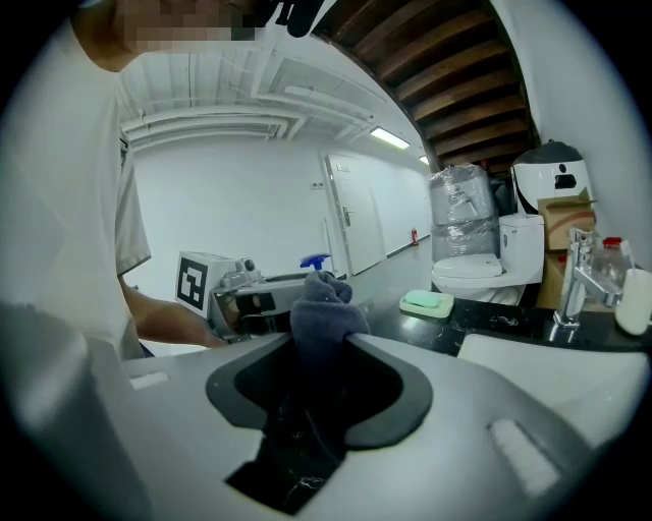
> Do you think pixel x=413, y=176 or pixel x=259, y=334 is closer to the camera?
pixel x=259, y=334
> From the camera's point of view, is pixel x=315, y=333 more than 0.46 ft away? Answer yes or no.
no
> How far back from the lens is pixel x=255, y=196?
5.5 ft
> Quick one: depth of pixel x=319, y=196?
7.1 ft
> Report the depth value at pixel x=331, y=220.
7.4 ft
> Please report the distance between the lens and pixel x=230, y=338.
0.5 ft
